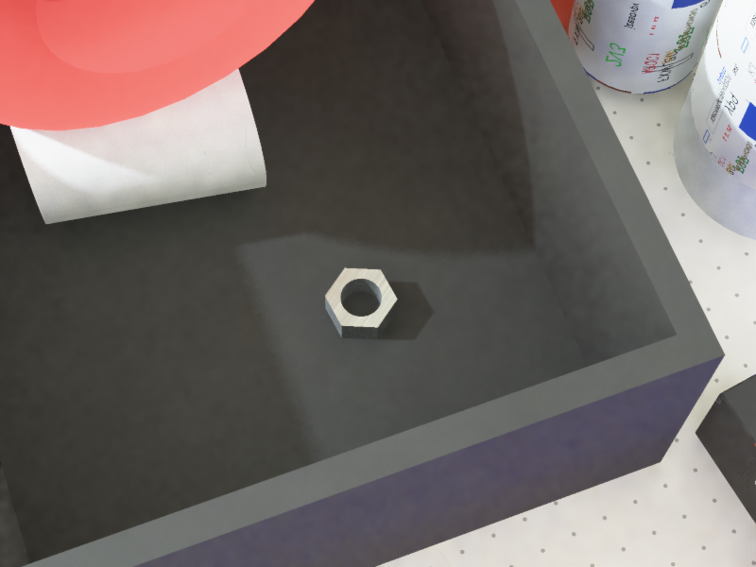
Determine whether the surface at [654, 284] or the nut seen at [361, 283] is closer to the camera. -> The surface at [654, 284]
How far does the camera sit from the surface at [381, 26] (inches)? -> Around 27.7 inches
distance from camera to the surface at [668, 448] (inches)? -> Around 24.0 inches
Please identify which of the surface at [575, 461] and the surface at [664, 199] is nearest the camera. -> The surface at [575, 461]
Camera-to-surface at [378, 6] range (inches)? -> Around 27.9 inches
